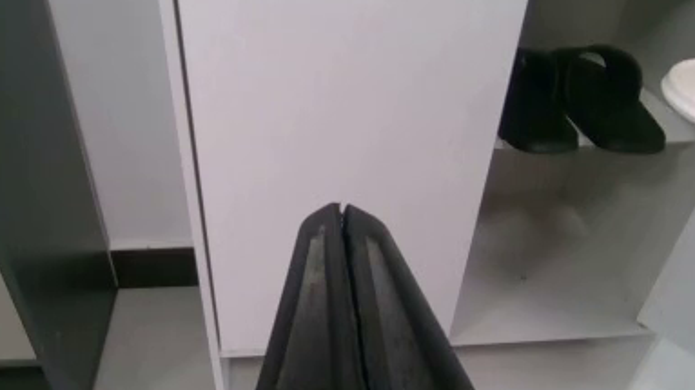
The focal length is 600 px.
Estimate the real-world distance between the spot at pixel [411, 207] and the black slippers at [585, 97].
about 22 centimetres
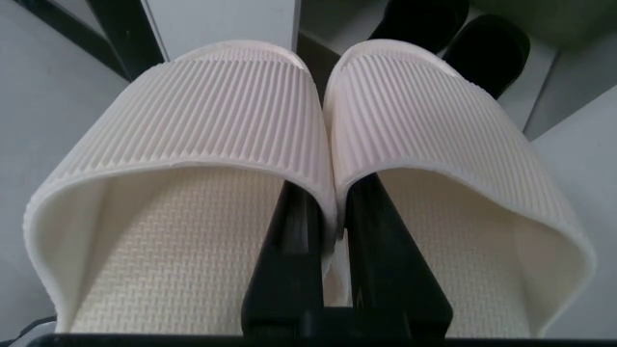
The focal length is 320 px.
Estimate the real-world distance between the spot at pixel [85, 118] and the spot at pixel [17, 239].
about 29 centimetres
